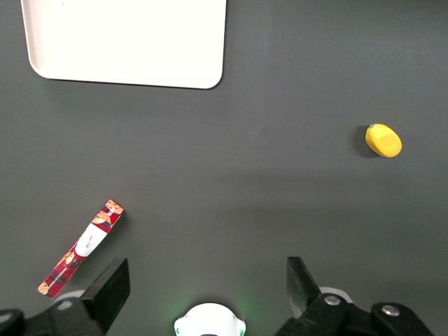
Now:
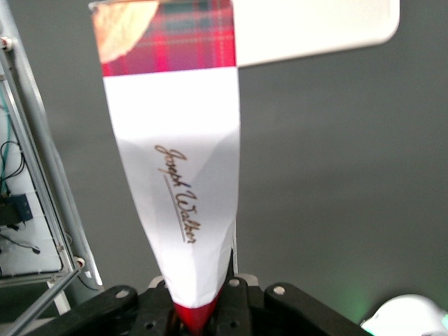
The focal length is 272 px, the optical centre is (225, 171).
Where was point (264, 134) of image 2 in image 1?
[101, 153]
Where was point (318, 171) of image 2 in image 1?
[144, 194]
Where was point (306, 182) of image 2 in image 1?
[133, 200]
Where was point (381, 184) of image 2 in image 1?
[195, 215]
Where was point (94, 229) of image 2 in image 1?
out of view
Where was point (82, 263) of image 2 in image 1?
out of view
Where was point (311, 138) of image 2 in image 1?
[140, 165]
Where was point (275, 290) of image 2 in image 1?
on the gripper
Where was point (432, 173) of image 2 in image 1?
[235, 214]
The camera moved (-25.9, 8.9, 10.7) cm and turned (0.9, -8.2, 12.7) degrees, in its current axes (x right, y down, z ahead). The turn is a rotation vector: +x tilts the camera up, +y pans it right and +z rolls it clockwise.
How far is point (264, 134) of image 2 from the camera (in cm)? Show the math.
Match in image 1: (101, 153)
Lens distortion: small
Corrected for the turn = (101, 153) rotated by (-0.9, 8.2, -12.7) degrees = (145, 180)
Parallax in x = 145 - 264 = -119 px
Pixels from centre = 145 - 225 = -80 px
Depth = (focal length · move right - pixels from centre · move ahead) / parallax = (272 · (-25.9) - (-80) · 10.7) / (-119) = (-7044.8 - (-856)) / (-119) = -6188.8 / (-119) = 52.0 cm
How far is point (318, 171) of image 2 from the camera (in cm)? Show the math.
Match in image 1: (144, 194)
Lens distortion: small
Corrected for the turn = (144, 194) rotated by (-0.9, 8.2, -12.7) degrees = (192, 210)
Parallax in x = 192 - 318 = -126 px
Pixels from centre = 192 - 225 = -33 px
Depth = (focal length · move right - pixels from centre · move ahead) / parallax = (272 · (-25.9) - (-33) · 10.7) / (-126) = (-7044.8 - (-353.1)) / (-126) = -6691.7 / (-126) = 53.1 cm
